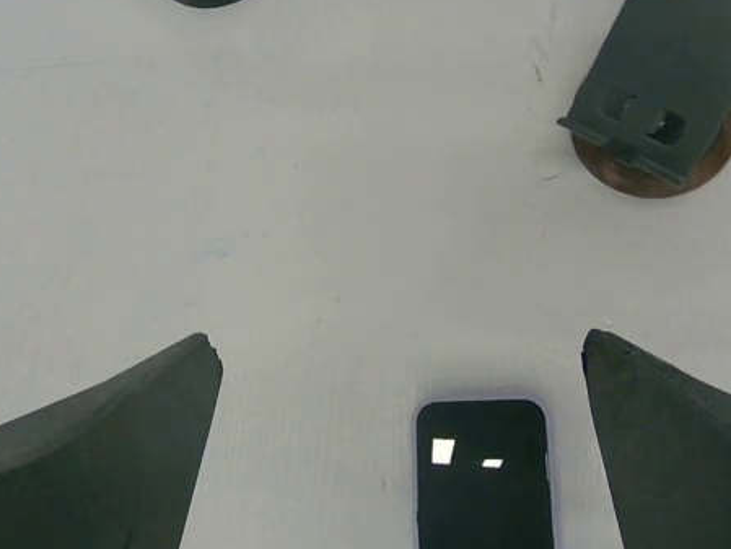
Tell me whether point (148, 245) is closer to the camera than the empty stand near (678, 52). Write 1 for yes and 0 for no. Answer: 0
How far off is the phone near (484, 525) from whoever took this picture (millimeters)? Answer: That's 325 mm.
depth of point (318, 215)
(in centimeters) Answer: Roughly 40.2 cm from the viewpoint.
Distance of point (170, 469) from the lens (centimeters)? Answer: Close to 12.3 cm.
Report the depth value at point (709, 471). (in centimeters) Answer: Its depth is about 8.6 cm.
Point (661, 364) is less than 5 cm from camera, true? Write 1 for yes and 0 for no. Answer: 0
